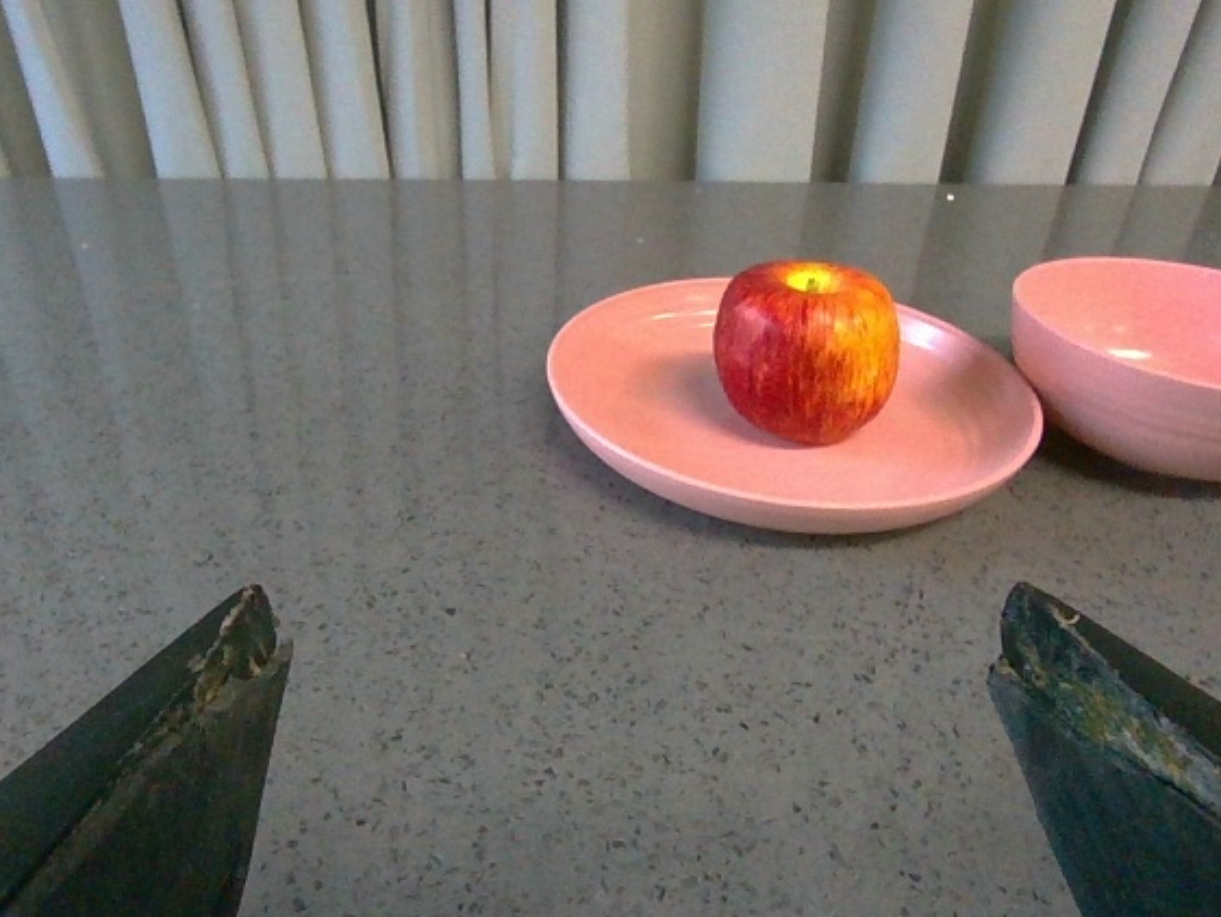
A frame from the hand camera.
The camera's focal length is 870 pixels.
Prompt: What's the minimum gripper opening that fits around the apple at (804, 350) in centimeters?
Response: 6.8 centimeters

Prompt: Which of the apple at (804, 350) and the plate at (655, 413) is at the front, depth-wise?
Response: the apple

